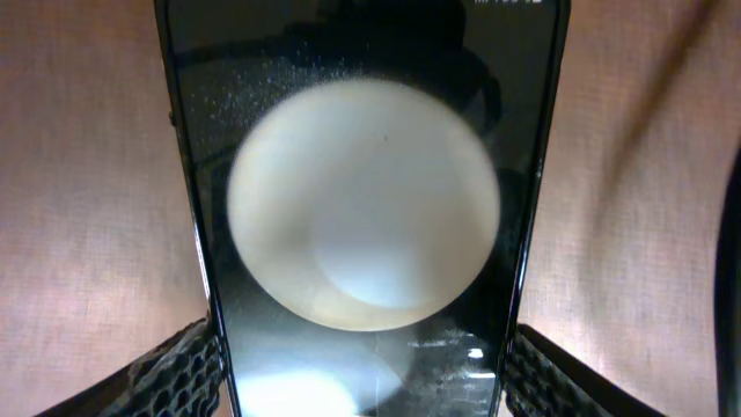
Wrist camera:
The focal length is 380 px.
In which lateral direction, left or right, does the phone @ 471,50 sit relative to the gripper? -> Right
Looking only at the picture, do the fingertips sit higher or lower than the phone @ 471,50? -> Lower
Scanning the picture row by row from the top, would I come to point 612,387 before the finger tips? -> No
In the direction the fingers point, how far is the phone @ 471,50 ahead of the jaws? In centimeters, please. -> Roughly 0.5 centimeters
